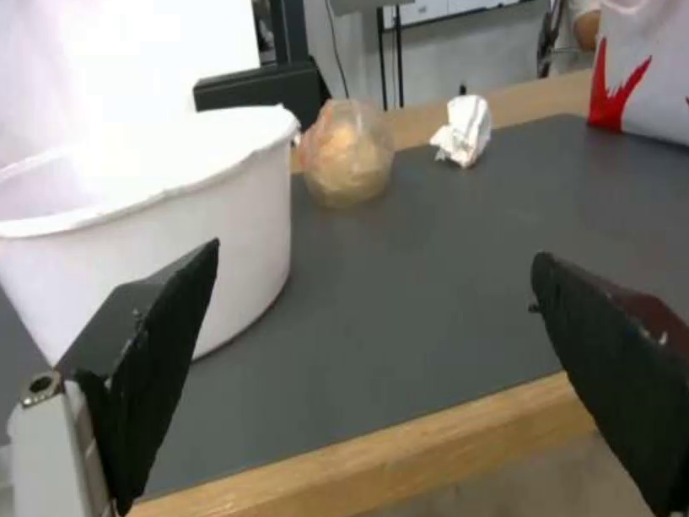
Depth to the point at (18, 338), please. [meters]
It's roughly 0.296 meters from the lens.
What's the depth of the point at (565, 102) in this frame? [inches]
Roughly 26.5 inches.
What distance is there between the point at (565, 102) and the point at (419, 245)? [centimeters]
About 48.3 centimeters.
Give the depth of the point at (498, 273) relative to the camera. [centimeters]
Roughly 29.2 centimeters from the viewpoint.
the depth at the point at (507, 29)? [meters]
Around 3.420 meters.
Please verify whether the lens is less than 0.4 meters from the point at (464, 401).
yep
